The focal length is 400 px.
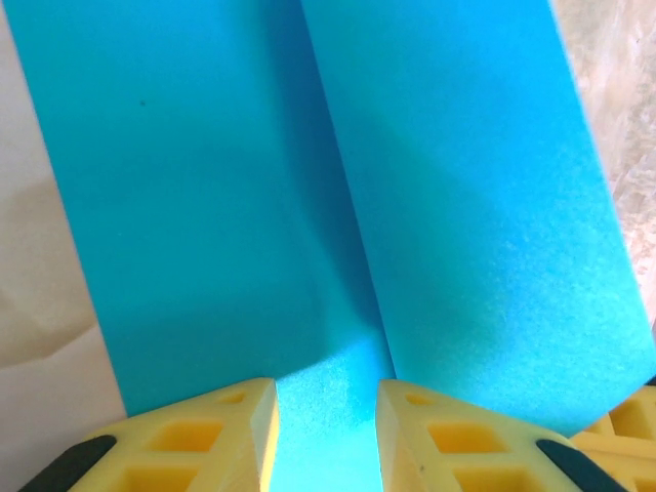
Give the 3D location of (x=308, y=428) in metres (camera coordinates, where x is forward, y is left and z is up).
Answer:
(0.098, 0.003, -0.044)

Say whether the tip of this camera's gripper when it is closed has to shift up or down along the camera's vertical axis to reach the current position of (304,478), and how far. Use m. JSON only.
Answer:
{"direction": "down", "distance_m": 0.024}

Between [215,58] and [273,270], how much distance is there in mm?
39

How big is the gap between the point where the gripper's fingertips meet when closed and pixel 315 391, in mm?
3

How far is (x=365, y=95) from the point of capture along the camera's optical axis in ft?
0.26

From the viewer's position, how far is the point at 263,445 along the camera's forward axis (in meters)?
0.09

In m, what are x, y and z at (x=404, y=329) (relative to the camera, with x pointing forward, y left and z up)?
(0.092, -0.019, -0.018)

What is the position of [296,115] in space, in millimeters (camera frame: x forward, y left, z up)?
(76, 5, 25)

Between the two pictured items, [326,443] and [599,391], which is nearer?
[599,391]

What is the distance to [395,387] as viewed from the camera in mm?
84

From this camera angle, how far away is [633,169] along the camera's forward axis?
24.1 centimetres

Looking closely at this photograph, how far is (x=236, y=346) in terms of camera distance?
3.12 inches

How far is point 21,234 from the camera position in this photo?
0.05 metres

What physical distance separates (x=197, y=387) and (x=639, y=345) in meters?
0.09

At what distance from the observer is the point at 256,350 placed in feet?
0.27

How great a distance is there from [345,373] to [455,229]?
4.7cm

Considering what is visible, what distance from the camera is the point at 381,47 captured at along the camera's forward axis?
7.5 cm

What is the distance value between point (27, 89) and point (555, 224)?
0.281 feet

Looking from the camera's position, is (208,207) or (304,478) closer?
(208,207)

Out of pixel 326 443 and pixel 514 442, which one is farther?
pixel 326 443

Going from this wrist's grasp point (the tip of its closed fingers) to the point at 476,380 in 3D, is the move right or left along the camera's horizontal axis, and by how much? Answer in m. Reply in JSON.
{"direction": "right", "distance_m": 0.032}

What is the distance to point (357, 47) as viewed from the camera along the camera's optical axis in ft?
0.25

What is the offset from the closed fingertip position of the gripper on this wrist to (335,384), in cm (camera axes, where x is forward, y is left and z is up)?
(0.7, -0.3, 0.1)

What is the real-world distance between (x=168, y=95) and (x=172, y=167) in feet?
0.04

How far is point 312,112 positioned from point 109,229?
0.139 ft
